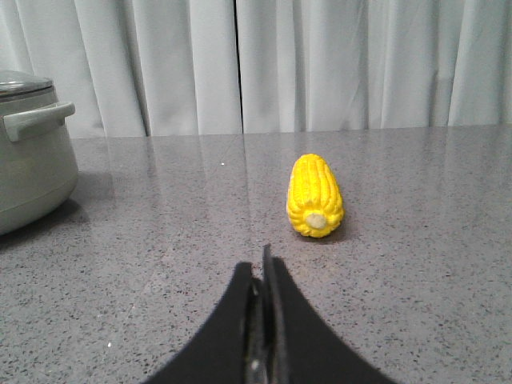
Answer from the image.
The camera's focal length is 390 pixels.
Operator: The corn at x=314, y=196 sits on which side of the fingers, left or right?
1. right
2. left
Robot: 1. right
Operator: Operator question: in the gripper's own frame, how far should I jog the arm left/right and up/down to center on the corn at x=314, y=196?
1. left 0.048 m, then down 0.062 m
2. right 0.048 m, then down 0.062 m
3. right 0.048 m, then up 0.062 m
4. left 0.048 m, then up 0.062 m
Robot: 2. right 0.048 m, then down 0.062 m
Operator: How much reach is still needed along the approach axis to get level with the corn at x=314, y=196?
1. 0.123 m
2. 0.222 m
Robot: 2. 0.222 m
